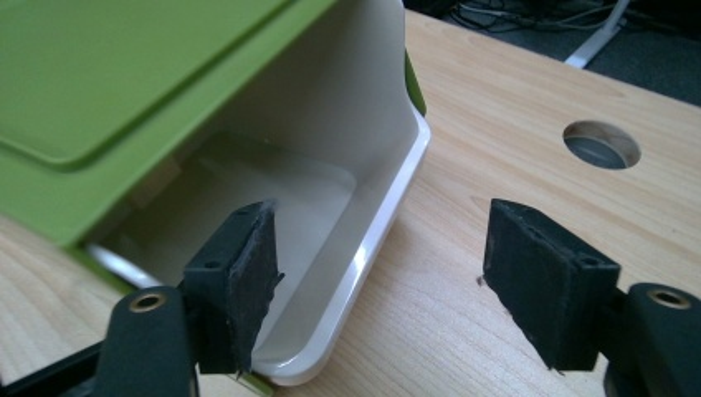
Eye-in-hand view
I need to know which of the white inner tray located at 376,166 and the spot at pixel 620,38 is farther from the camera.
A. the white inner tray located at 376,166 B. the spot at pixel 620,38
B.
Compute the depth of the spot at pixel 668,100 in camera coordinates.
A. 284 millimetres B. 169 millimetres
A.
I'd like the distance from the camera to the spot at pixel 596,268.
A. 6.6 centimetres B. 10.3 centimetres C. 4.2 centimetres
A.
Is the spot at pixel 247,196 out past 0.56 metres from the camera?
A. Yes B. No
B.
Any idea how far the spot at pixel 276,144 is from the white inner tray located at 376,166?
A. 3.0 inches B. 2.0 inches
A.
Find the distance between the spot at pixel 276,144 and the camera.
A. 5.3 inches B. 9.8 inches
B.
